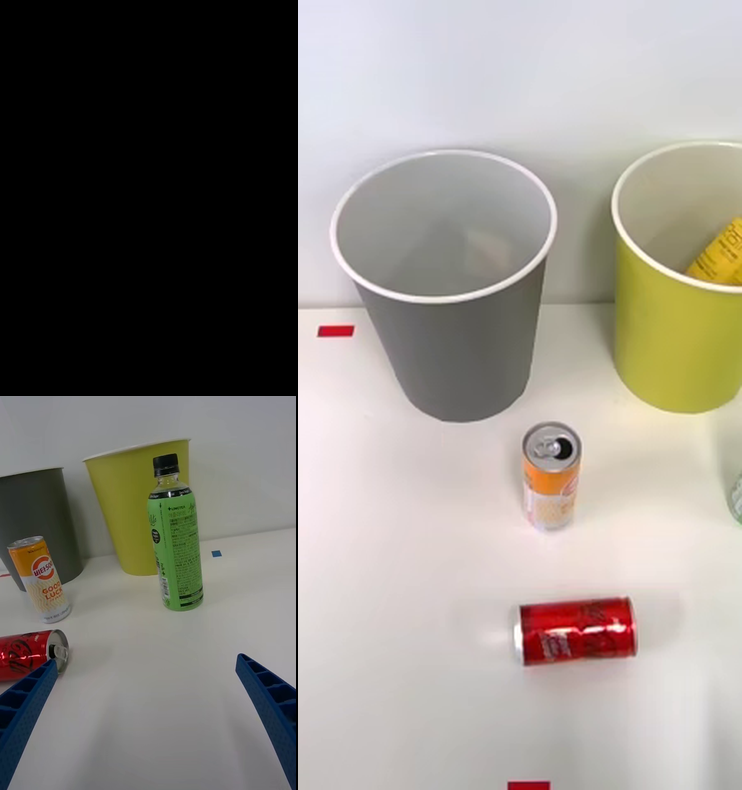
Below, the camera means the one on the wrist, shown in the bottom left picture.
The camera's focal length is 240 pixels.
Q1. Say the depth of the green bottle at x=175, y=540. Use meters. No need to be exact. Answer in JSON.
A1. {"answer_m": 0.31}

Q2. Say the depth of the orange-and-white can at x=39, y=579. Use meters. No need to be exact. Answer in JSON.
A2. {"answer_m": 0.36}

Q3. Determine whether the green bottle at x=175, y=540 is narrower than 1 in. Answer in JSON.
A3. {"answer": false}

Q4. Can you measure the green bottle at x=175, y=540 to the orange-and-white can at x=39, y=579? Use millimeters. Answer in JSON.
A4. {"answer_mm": 210}

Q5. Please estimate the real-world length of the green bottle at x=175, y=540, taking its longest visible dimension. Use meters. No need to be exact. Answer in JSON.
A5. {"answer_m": 0.21}

